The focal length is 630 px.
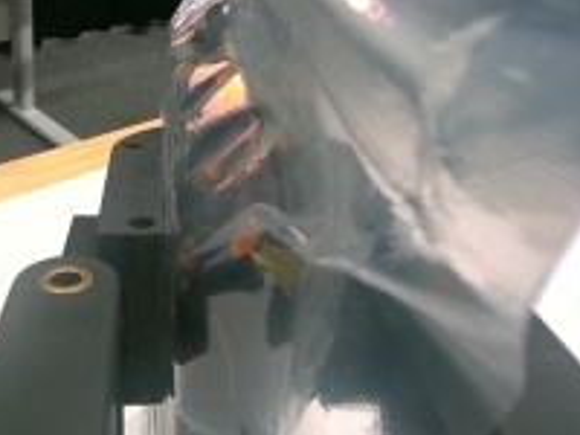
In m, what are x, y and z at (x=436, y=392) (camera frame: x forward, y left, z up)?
(0.070, -0.015, -0.018)

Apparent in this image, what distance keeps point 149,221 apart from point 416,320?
0.137 feet

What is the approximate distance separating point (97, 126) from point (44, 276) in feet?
6.30

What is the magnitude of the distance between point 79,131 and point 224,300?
6.129 feet

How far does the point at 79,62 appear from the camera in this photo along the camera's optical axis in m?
2.27

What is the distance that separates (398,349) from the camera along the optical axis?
0.237 feet

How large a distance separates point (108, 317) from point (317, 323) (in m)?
0.03

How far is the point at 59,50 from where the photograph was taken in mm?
2320

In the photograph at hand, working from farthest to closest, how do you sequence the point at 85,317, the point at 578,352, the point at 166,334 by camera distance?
the point at 578,352, the point at 166,334, the point at 85,317

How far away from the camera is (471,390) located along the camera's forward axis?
67mm

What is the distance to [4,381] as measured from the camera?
0.06 m

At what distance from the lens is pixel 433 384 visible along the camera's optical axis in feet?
0.23

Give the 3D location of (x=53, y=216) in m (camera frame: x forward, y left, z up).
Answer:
(0.400, 0.157, 0.001)

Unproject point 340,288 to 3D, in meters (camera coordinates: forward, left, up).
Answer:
(0.075, -0.005, -0.008)

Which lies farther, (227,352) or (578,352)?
(578,352)

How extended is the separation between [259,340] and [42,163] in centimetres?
43.6

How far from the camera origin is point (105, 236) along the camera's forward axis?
8.7 centimetres

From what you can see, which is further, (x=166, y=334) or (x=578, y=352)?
(x=578, y=352)

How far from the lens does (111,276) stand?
77mm

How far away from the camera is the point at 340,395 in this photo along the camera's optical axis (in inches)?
3.06

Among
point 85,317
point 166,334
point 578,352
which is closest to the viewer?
point 85,317

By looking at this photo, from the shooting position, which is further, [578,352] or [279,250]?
[578,352]
